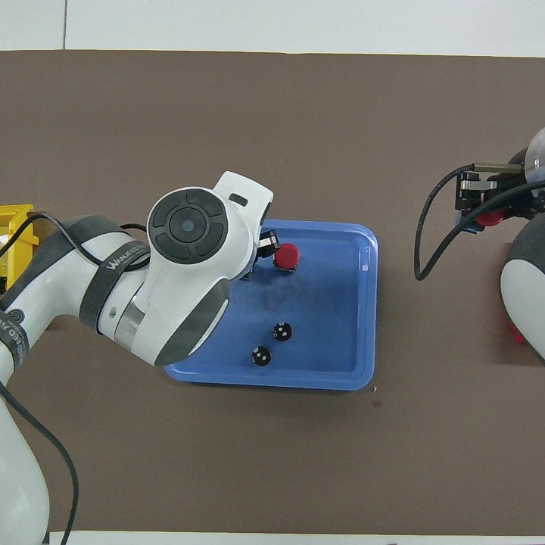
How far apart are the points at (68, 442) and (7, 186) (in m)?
0.434
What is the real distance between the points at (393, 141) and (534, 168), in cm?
47.4
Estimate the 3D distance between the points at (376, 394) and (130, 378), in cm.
39.8
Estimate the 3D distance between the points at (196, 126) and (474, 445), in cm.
69.2
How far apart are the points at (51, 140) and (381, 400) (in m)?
0.700
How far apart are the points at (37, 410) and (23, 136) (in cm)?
45.5
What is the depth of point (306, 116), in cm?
88.7
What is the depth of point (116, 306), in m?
0.476
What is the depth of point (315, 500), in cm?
81.4
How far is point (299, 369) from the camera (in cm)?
83.6
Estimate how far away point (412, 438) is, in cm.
83.1
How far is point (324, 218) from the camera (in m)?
0.869
